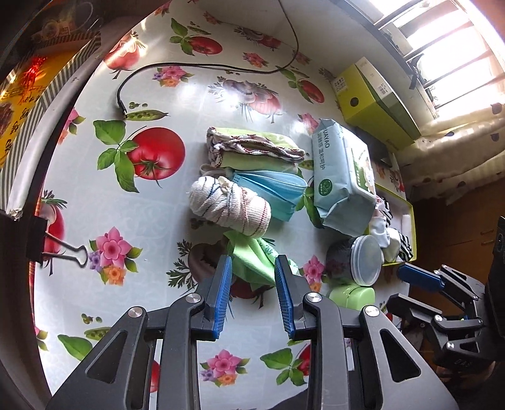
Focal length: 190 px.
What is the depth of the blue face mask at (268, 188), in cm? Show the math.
Physical size ≈ 8.3 cm
Edges: (232, 171), (298, 203)
Size in the image = √((298 - 232)² + (203 - 171)²) = 73 px
Distance from the camera = focal length × physical size / size in the image = 190 × 8.3 / 73 = 21.6 cm
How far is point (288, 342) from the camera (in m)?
0.21
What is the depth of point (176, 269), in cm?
17.9
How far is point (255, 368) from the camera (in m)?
0.18
